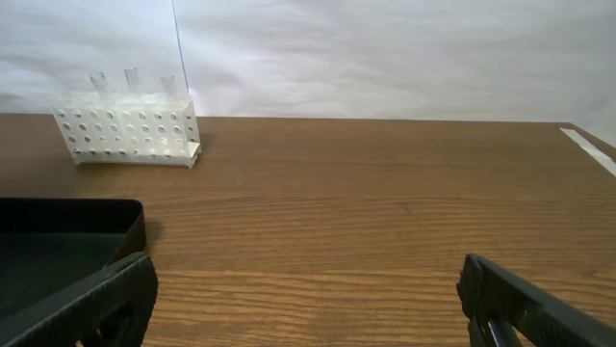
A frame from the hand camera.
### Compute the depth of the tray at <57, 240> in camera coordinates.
32.8 cm

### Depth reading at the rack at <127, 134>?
44.0 cm

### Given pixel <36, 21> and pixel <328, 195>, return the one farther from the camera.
pixel <36, 21>

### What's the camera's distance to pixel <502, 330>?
7.7 cm

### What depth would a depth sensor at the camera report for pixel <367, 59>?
56.8 cm

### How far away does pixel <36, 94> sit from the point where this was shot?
59.2 cm

